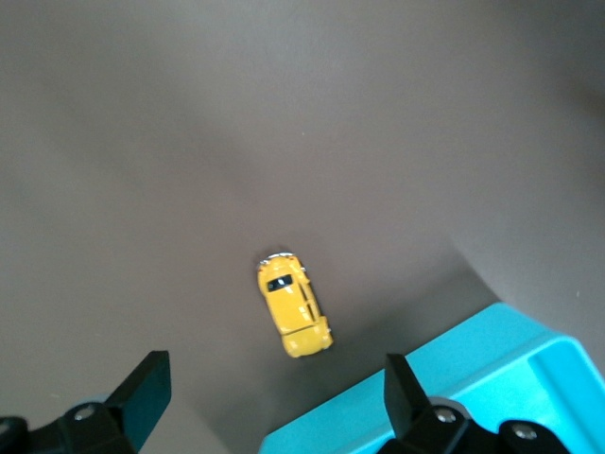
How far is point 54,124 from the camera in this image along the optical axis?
0.36m

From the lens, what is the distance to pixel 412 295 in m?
0.37

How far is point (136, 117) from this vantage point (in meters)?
0.36

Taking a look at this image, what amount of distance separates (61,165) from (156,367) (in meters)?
0.32

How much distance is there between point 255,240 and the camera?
37.0 cm

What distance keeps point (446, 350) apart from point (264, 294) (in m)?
0.18

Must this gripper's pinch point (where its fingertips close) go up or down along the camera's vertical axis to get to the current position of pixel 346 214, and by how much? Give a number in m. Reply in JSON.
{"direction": "up", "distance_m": 0.074}

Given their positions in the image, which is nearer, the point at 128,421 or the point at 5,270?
the point at 128,421

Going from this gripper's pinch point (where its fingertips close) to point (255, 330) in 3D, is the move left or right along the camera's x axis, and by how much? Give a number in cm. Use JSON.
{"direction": "left", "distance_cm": 4.1}

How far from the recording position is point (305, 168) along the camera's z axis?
0.36 meters

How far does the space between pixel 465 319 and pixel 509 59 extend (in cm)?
25.2

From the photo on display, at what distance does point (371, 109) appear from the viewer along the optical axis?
344mm

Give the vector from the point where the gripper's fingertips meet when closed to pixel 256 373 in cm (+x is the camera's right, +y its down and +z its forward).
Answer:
(-4.1, 9.6, 23.0)

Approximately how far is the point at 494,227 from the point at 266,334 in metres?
0.26

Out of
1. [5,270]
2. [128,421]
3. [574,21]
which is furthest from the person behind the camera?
[5,270]

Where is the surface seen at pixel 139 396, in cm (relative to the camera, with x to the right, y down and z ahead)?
(-5.6, 5.7, 12.2)

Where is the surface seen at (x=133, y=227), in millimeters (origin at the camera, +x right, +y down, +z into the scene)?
(-175, -1, 374)

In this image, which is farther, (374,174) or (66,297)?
(66,297)

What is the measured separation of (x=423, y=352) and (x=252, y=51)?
334mm

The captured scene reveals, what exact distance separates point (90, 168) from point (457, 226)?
370 mm

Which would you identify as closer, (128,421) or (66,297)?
(128,421)

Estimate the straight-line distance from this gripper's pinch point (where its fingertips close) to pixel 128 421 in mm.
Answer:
67

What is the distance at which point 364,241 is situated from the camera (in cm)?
36.4

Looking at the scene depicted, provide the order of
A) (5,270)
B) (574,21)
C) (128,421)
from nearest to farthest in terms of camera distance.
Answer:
(128,421) → (574,21) → (5,270)

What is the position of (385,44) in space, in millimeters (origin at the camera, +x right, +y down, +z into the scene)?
(74, -169, 334)

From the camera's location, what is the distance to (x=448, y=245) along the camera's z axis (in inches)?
14.19

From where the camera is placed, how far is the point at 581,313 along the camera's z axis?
1.197 feet
